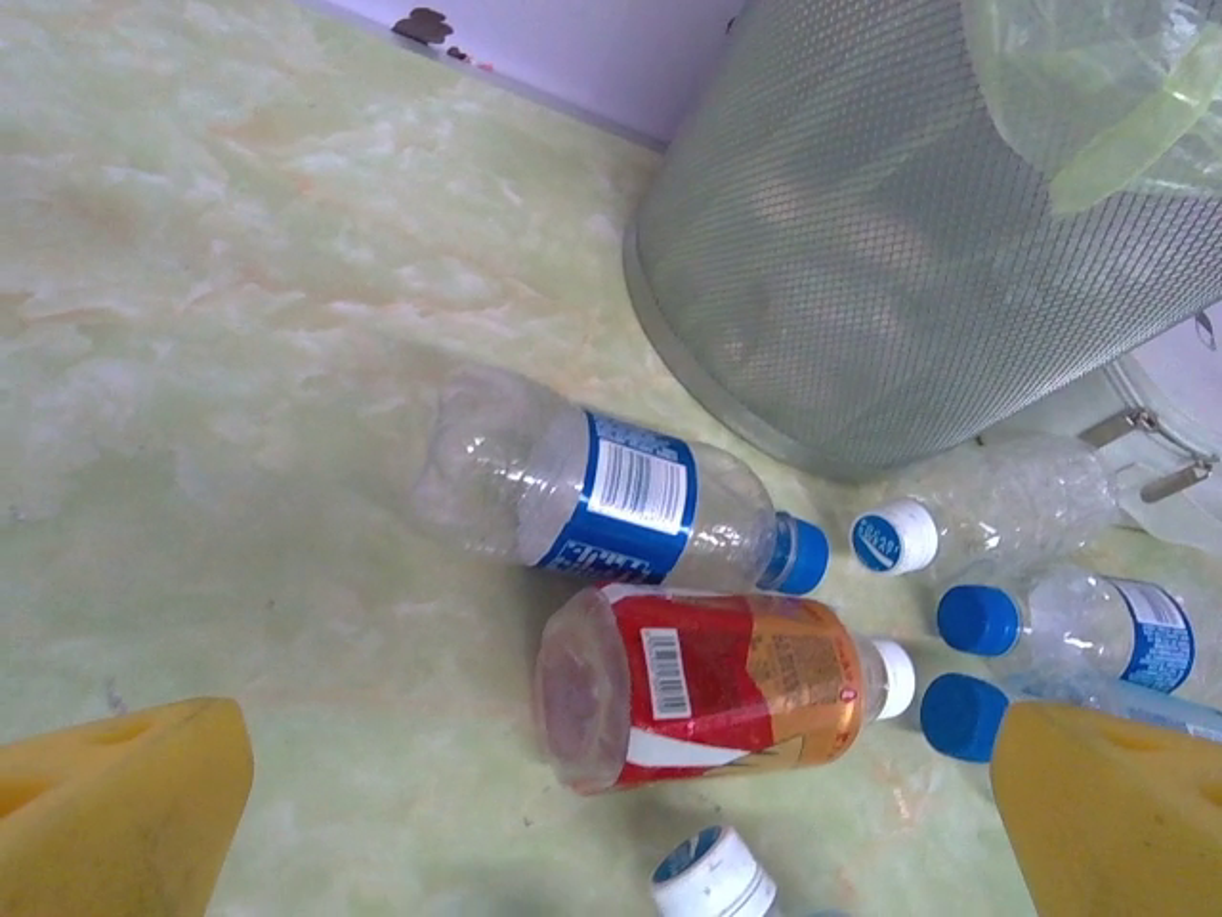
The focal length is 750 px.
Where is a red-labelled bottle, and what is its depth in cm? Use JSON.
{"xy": [659, 686], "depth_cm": 20.6}
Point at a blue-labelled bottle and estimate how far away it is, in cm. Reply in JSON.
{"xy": [531, 478], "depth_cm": 22.9}
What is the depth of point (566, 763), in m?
0.226
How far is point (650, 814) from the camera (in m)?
0.247
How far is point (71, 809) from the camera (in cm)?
6.3
